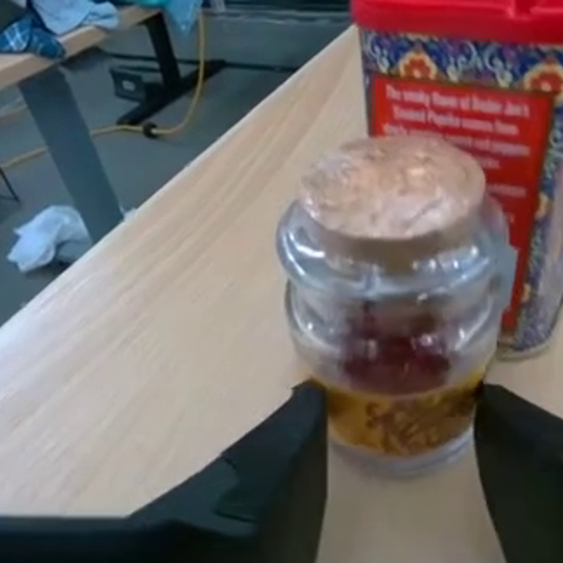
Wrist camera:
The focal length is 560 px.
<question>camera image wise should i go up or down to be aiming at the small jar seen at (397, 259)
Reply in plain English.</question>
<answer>Shift up.</answer>
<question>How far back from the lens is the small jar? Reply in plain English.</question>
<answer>Roughly 0.085 metres.</answer>
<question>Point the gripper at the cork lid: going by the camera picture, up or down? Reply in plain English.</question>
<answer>Needs to go up.</answer>
